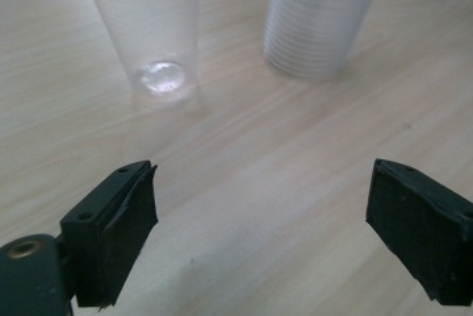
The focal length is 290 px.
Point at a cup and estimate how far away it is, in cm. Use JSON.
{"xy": [151, 25], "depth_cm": 15.8}
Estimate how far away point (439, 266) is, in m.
0.068
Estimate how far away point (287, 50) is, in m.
0.212
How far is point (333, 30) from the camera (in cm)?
19.2
